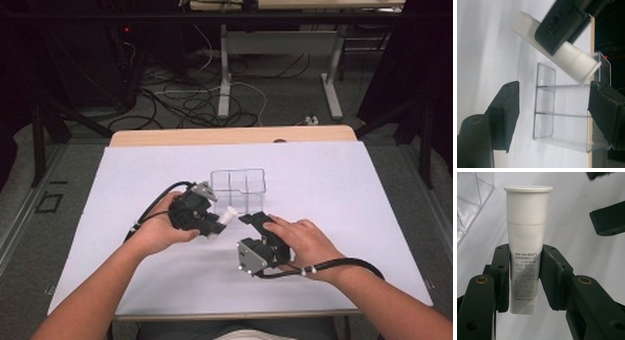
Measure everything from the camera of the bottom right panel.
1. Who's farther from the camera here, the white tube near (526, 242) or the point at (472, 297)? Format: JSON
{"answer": "white tube near (526, 242)"}
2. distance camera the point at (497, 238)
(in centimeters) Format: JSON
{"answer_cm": 18.7}
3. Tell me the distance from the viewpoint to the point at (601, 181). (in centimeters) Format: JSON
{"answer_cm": 26.4}
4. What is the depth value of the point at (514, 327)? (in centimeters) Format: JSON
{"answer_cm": 16.1}
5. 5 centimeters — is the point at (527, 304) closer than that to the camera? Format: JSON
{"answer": false}
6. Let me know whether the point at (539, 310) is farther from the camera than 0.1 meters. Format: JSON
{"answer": true}
